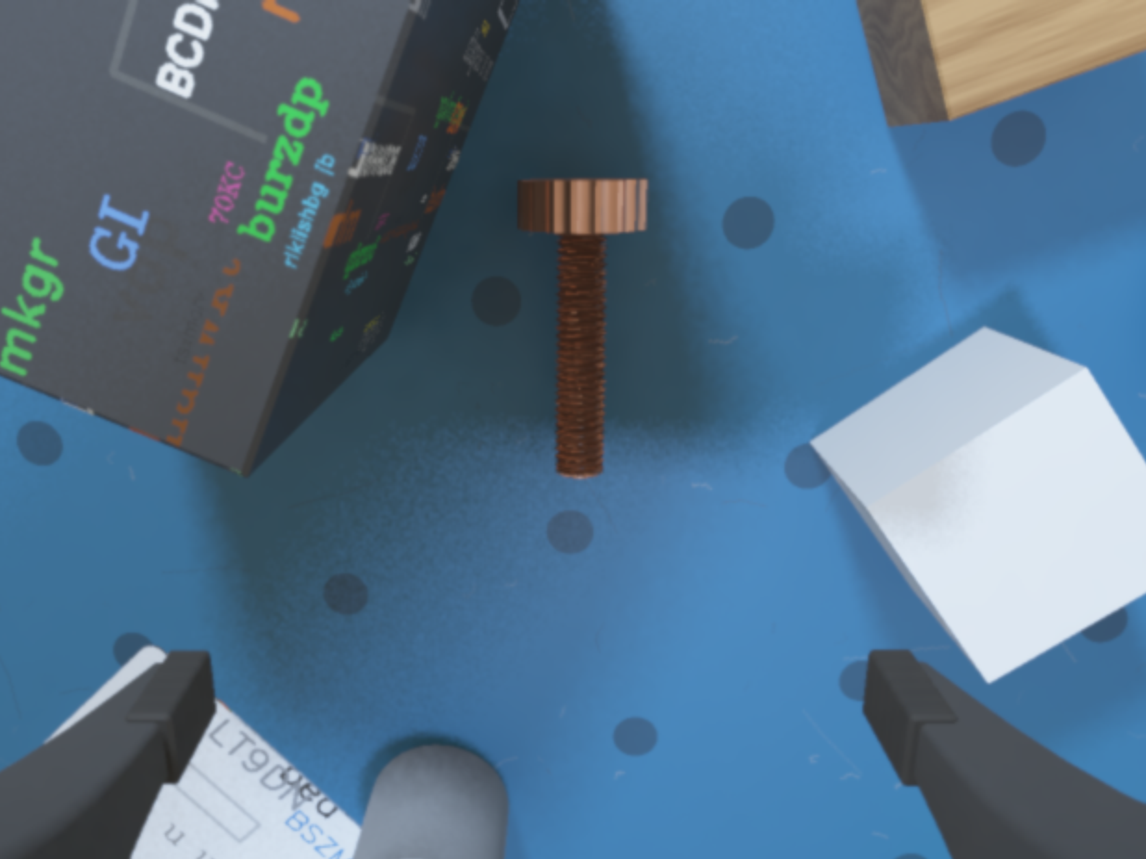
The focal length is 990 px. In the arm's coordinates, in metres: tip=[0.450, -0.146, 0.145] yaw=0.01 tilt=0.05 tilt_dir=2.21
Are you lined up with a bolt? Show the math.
Bolt: pixel (581, 299)
Spot straight below the gripper: (549, 458)
Error right in the picture: about 0.006 m
Error up in the picture: about 0.036 m
Picture right, in the arm's axes = (cos(yaw), sin(yaw)) = (cos(0.01), sin(0.01)) = (1.000, 0.010)
Picture up, in the arm's axes = (-sin(yaw), cos(yaw)) = (-0.010, 1.000)
Move = error right * picture right + error up * picture up = 0.006 * (1.000, 0.010) + 0.036 * (-0.010, 1.000) = (0.006, 0.036) m
Goal = tip + move = (0.450, -0.146) + (0.006, 0.036) = (0.456, -0.110) m
Distance to move = sqrt(0.006^2 + 0.036^2) = 0.036 m
Lined up (within 0.02 m)? 0.036 >= 0.02, so no
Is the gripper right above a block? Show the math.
Block: pixel (1007, 498)
Spot straight below the gripper: (549, 458)
Error right in the picture: about 0.077 m
Error up in the picture: about 0.006 m, ignoring height (the point only appears below the landing spot because of the viewpoint)
Picture right, in the arm's axes = (cos(yaw), sin(yaw)) = (cos(0.01), sin(0.01)) = (1.000, 0.010)
Picture up, in the arm's axes = (-sin(yaw), cos(yaw)) = (-0.010, 1.000)
Move = error right * picture right + error up * picture up = 0.077 * (1.000, 0.010) + 0.006 * (-0.010, 1.000) = (0.077, 0.007) m
Goal = tip + move = (0.450, -0.146) + (0.077, 0.007) = (0.527, -0.139) m
Distance to move = sqrt(0.077^2 + 0.007^2) = 0.077 m
Lined up (within 0.02 m)? 0.077 >= 0.02, so no
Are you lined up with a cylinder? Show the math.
Cylinder: pixel (432, 826)
Spot straight below the gripper: (549, 458)
Error right in the picture: about -0.023 m
Error up in the picture: about -0.069 m
Picture right, in the arm's axes = (cos(yaw), sin(yaw)) = (cos(0.01), sin(0.01)) = (1.000, 0.010)
Picture up, in the arm's axes = (-sin(yaw), cos(yaw)) = (-0.010, 1.000)
Move = error right * picture right + error up * picture up = -0.023 * (1.000, 0.010) + (-0.069) * (-0.010, 1.000) = (-0.022, -0.069) m
Goal = tip + move = (0.450, -0.146) + (-0.022, -0.069) = (0.428, -0.215) m
Distance to move = sqrt((-0.022)^2 + (-0.069)^2) = 0.072 m
Lined up (within 0.02 m)? 0.072 >= 0.02, so no
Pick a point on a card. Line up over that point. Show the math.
Card: pixel (236, 815)
Spot straight below the gripper: (549, 458)
Error right in the picture: about -0.075 m
Error up in the picture: about -0.089 m
Picture right, in the arm's axes = (cos(yaw), sin(yaw)) = (cos(0.01), sin(0.01)) = (1.000, 0.010)
Picture up, in the arm's axes = (-sin(yaw), cos(yaw)) = (-0.010, 1.000)
Move = error right * picture right + error up * picture up = -0.075 * (1.000, 0.010) + (-0.089) * (-0.010, 1.000) = (-0.074, -0.090) m
Goal = tip + move = (0.450, -0.146) + (-0.074, -0.090) = (0.376, -0.236) m
Distance to move = sqrt((-0.074)^2 + (-0.090)^2) = 0.117 m
Lined up before moving (within 0.02 m)? 0.117 >= 0.02, so no
